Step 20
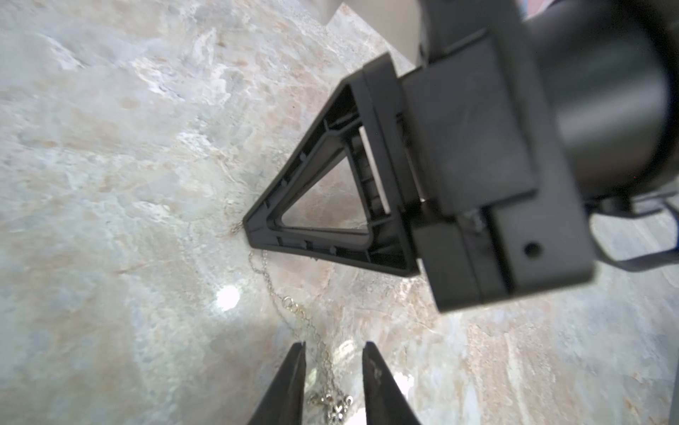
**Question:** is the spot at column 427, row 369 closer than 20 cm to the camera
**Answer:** Yes.

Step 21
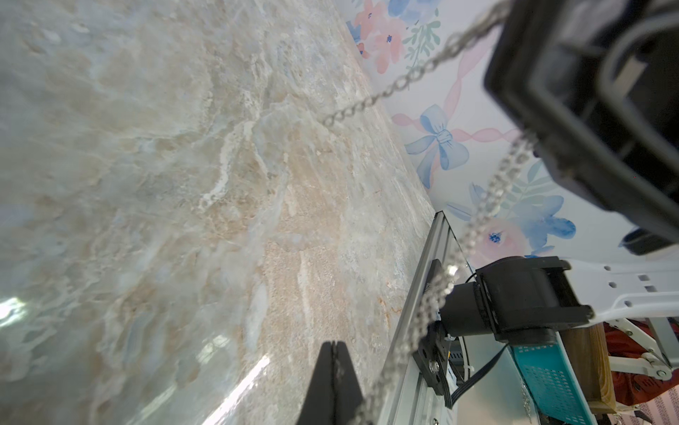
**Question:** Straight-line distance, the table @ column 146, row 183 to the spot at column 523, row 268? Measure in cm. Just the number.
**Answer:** 36

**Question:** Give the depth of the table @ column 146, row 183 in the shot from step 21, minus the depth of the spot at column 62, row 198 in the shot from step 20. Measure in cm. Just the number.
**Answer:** 3

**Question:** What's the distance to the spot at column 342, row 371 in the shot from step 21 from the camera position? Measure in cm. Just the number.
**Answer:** 8

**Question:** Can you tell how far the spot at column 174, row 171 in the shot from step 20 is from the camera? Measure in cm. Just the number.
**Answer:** 12

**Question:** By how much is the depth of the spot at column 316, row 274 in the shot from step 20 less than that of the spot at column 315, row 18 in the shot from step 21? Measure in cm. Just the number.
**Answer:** 26

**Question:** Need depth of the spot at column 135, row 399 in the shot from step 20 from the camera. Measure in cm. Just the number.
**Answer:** 9

